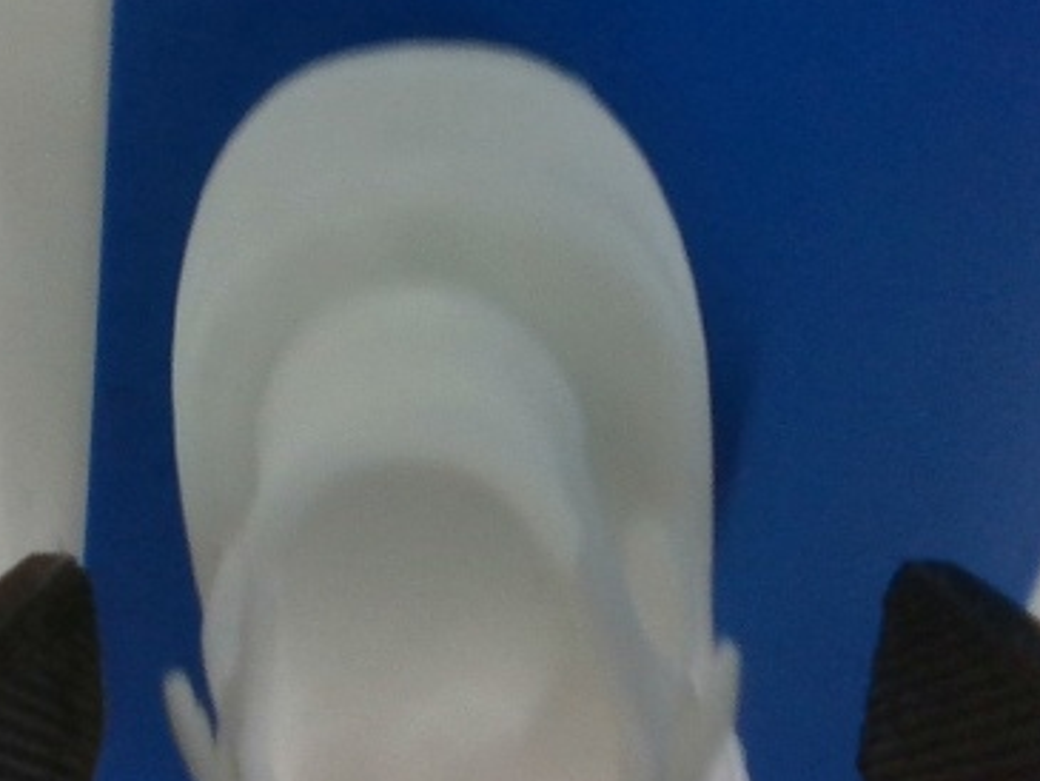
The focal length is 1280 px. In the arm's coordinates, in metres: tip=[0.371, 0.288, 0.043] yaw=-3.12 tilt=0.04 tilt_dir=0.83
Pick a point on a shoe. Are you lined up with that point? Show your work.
Shoe: at (454, 460)
Going straight down, the gripper lands at: (469, 580)
Error right in the picture ≈ -0.002 m
Error up in the picture ≈ 0.013 m
Picture right, in the arm's axes = (cos(yaw), sin(yaw)) = (cos(-3.12), sin(-3.12)) = (-1.000, -0.022)
Picture up, in the arm's axes = (-sin(yaw), cos(yaw)) = (0.022, -1.000)
Move = error right · picture right + error up · picture up = -0.002 · (-1.000, -0.022) + 0.013 · (0.022, -1.000) = (0.002, -0.013) m
New position = tip + move = (0.371, 0.288) + (0.002, -0.013) = (0.373, 0.275) m
Length of the move = √(0.002² + (-0.013)²) = 0.013 m
Lined up (within 0.02 m)? 0.013 < 0.02, so yes
